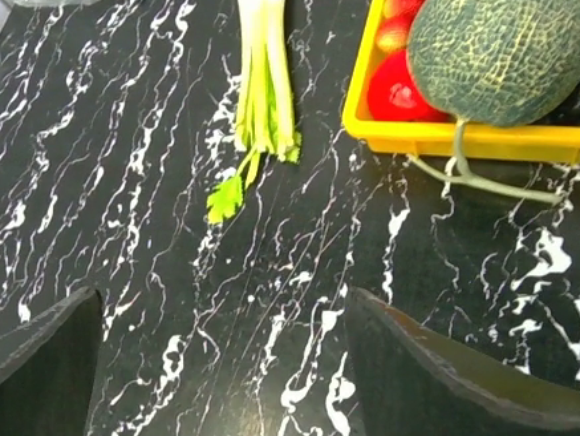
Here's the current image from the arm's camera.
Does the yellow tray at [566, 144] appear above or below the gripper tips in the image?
Above
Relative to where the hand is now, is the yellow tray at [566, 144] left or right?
Right
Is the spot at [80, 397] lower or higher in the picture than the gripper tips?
Lower
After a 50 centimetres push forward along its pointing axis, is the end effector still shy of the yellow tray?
No
